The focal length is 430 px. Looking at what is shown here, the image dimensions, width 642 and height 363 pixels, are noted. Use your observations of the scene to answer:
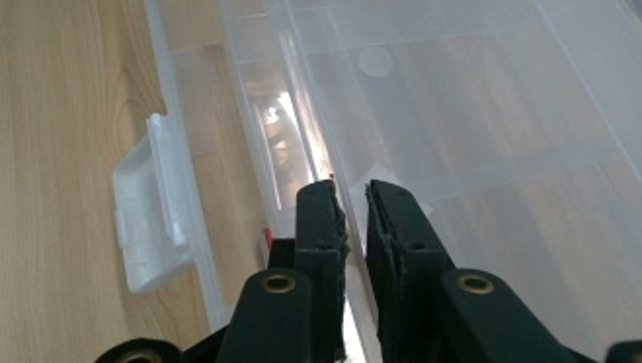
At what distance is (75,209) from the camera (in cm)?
25.7

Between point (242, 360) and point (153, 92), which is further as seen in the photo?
point (153, 92)

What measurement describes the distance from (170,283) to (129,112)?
0.410 feet

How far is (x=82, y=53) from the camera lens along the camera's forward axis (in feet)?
1.00

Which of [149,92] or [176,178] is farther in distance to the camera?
[149,92]

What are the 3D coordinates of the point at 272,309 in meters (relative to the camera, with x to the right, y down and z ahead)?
(-0.007, 0.020, 0.064)

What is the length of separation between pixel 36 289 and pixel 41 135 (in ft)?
0.33

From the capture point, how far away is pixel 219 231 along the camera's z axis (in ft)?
0.88

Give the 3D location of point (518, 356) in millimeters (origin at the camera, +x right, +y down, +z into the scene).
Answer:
(25, 23, 54)

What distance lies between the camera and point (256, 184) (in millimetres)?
286

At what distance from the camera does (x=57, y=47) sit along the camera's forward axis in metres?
0.30

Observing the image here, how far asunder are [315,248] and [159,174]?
0.394 ft

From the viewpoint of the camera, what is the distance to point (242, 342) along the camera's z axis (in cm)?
5.8

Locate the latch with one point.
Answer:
(153, 205)

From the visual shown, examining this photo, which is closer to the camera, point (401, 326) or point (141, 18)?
point (401, 326)

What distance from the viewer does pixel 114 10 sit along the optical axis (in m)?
0.33

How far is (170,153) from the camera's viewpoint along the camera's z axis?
0.18 metres

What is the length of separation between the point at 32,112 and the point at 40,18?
0.08 m
